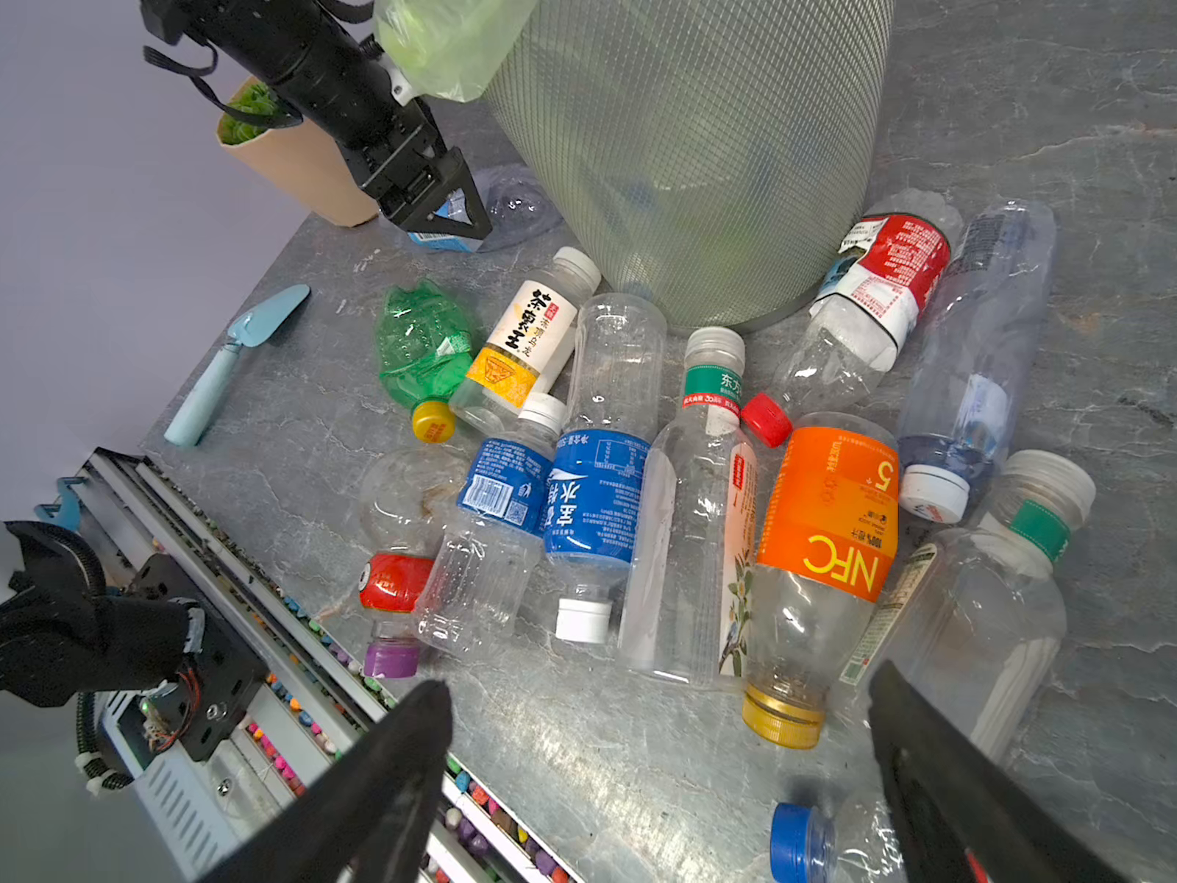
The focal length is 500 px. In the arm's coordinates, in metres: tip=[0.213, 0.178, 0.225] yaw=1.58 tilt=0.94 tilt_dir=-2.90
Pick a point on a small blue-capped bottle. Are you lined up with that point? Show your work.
Small blue-capped bottle: pixel (801, 841)
Spot straight below the gripper: (761, 687)
Gap right in the picture ≈ 0.011 m
Gap up in the picture ≈ -0.060 m
Picture right, in the arm's axes = (cos(yaw), sin(yaw)) = (cos(1.58), sin(1.58)) = (-0.009, 1.000)
Picture up, in the arm's axes = (-sin(yaw), cos(yaw)) = (-1.000, -0.009)
Move = gap right × picture right + gap up × picture up = 0.011 × (-0.009, 1.000) + (-0.060) × (-1.000, -0.009) = (0.060, 0.012) m
Goal = tip + move = (0.213, 0.178) + (0.060, 0.012) = (0.273, 0.190) m
Length of the move = √(0.060² + 0.012²) = 0.061 m
Lined up (within 0.02 m)? 0.061 ≥ 0.02, so no
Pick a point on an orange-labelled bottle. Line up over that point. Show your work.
Orange-labelled bottle: pixel (825, 536)
Spot straight below the gripper: (761, 687)
Gap right in the picture ≈ 0.041 m
Gap up in the picture ≈ 0.065 m
Picture right, in the arm's axes = (cos(yaw), sin(yaw)) = (cos(1.58), sin(1.58)) = (-0.009, 1.000)
Picture up, in the arm's axes = (-sin(yaw), cos(yaw)) = (-1.000, -0.009)
Move = gap right × picture right + gap up × picture up = 0.041 × (-0.009, 1.000) + 0.065 × (-1.000, -0.009) = (-0.065, 0.040) m
Goal = tip + move = (0.213, 0.178) + (-0.065, 0.040) = (0.148, 0.218) m
Length of the move = √((-0.065)² + 0.040²) = 0.076 m
Lined up already (within 0.02 m)? 0.076 ≥ 0.02, so no
